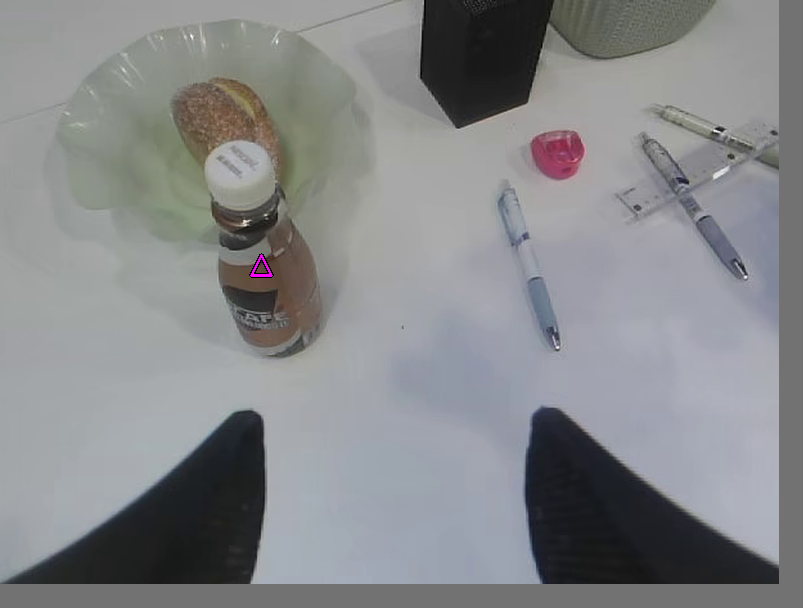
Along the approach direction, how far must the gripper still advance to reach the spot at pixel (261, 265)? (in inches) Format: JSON {"result_in": 8.7}
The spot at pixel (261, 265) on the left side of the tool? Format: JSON {"result": true}
